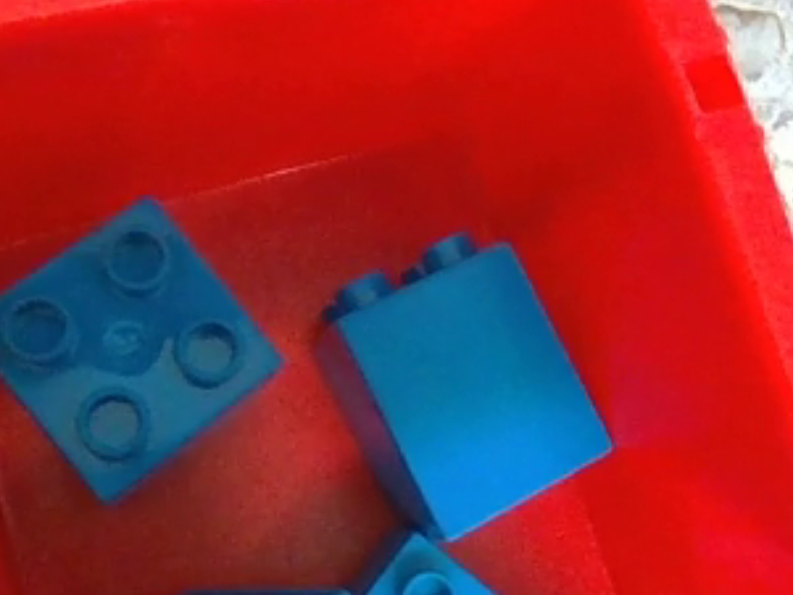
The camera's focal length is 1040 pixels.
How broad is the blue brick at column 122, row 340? The blue brick at column 122, row 340: about 3.0 centimetres.
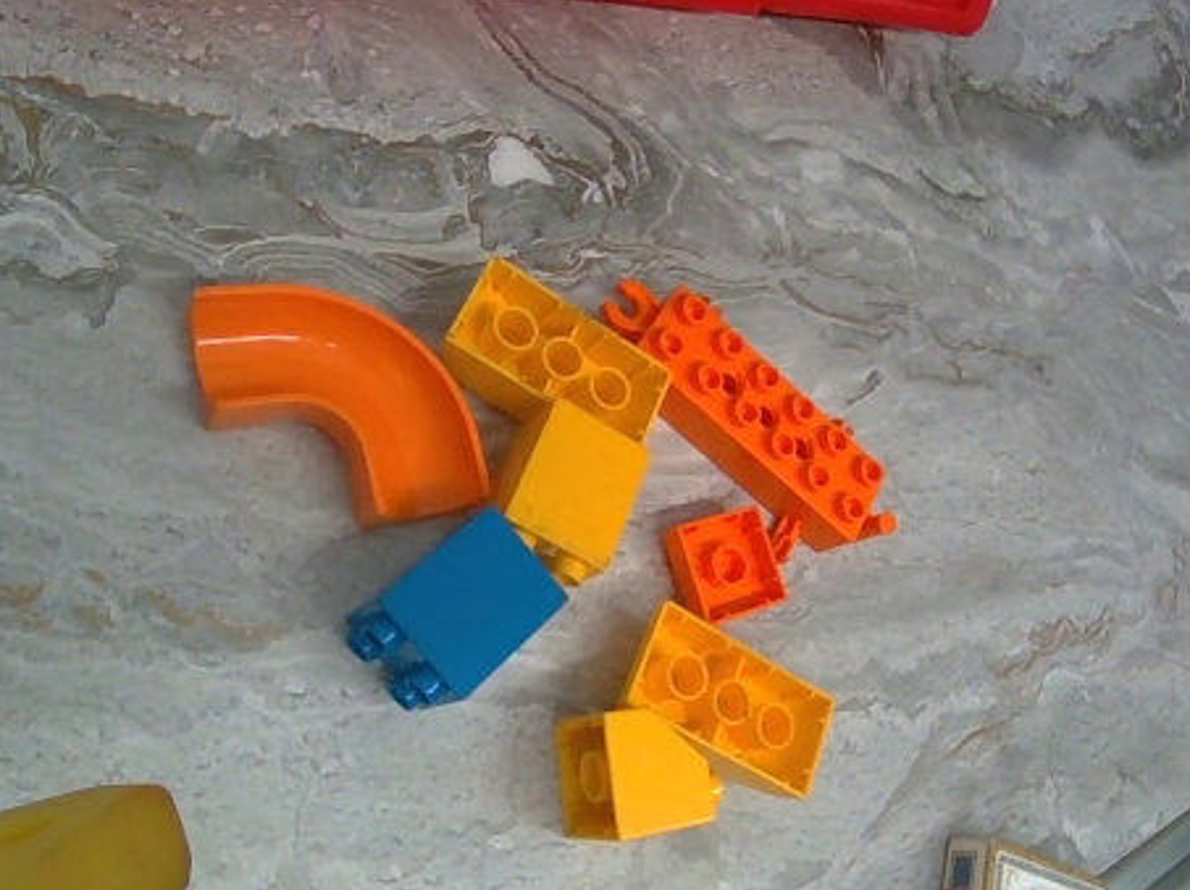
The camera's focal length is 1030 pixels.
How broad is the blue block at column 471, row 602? The blue block at column 471, row 602: about 3.0 centimetres.
